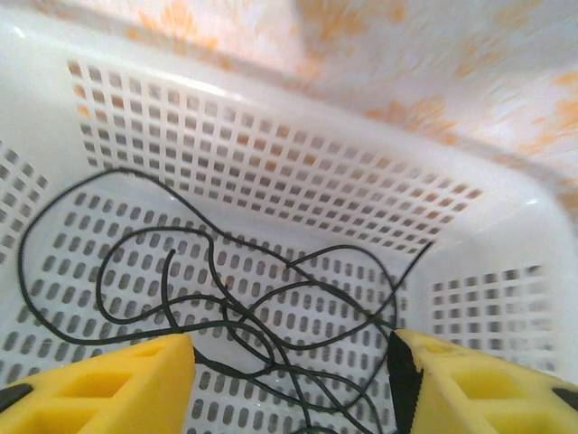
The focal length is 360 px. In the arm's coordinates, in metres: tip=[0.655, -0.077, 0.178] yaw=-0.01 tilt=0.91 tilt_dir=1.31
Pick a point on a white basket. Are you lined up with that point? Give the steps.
White basket: at (290, 172)
Where the gripper would land if lowered straight down: (224, 365)
Gap right in the image ≈ 0.030 m
Gap up in the image ≈ 0.114 m
Image right, in the arm's axes = (cos(yaw), sin(yaw)) = (cos(-0.01), sin(-0.01)) = (1.000, -0.010)
Image up, in the arm's axes = (-sin(yaw), cos(yaw)) = (0.010, 1.000)
Move = gap right · image right + gap up · image up = 0.030 · (1.000, -0.010) + 0.114 · (0.010, 1.000) = (0.031, 0.114) m
Goal = tip + move = (0.655, -0.077) + (0.031, 0.114) = (0.686, 0.037) m
Length of the move = √(0.031² + 0.114²) = 0.118 m
Lined up (within 0.02 m)? 0.118 ≥ 0.02, so no
